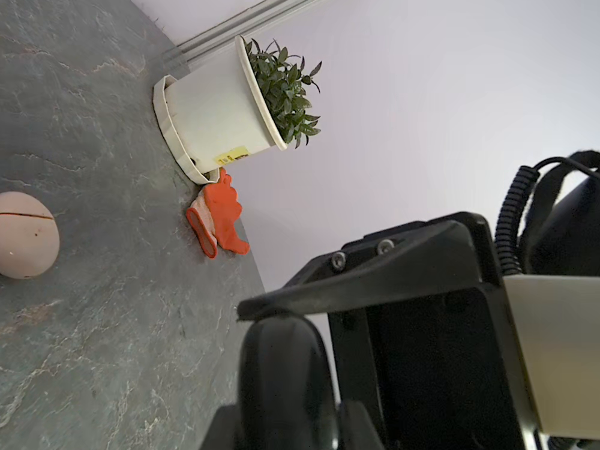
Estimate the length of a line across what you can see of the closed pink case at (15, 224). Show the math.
Real size ≈ 4.9 cm
Edges: (10, 191), (23, 278)
Apparent size = √((23 − 10)² + (278 − 191)²) = 88 px
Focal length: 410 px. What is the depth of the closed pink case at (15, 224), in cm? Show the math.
Distance from the camera = focal length × real size ÷ apparent size = 410 × 4.9 ÷ 88 = 22.8 cm
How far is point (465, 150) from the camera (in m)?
0.773
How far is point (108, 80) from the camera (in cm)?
45.4
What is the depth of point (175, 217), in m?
0.490
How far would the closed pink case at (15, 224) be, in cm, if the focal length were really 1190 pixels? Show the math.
Distance from the camera = focal length × real size ÷ apparent size = 1190 × 4.9 ÷ 88 = 66.3 cm
